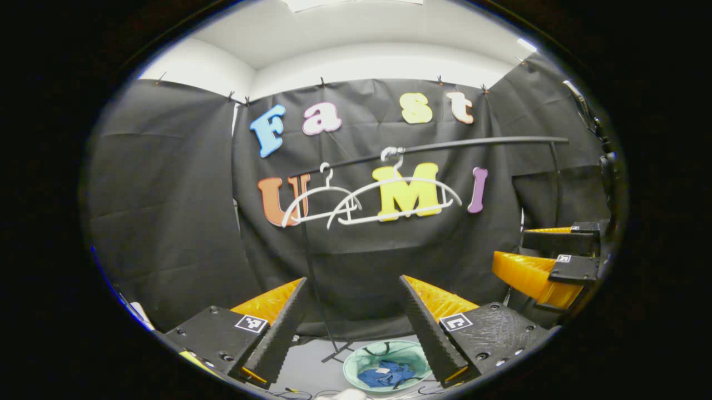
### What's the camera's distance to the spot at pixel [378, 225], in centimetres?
Estimated at 90.6 cm.

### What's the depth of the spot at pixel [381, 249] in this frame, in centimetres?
Close to 90.5 cm.

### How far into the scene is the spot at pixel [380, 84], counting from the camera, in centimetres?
I'd estimate 84.4 cm.

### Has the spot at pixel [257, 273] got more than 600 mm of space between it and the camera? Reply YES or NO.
YES

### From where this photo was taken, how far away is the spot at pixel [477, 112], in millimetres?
Estimated at 753 mm.

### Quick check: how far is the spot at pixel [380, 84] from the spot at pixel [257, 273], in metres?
It's about 1.543 m.

